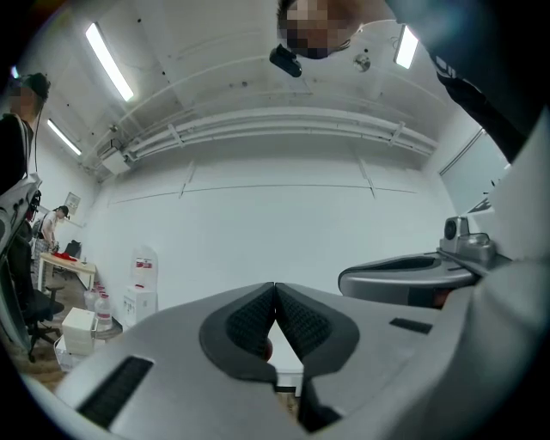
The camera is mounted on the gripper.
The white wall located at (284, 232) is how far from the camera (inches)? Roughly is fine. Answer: 49 inches.
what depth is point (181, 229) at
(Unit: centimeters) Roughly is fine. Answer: 134 centimeters.
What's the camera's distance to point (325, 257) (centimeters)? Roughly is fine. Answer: 113 centimeters.
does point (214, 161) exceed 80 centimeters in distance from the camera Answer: Yes.
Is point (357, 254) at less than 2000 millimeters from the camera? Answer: Yes.
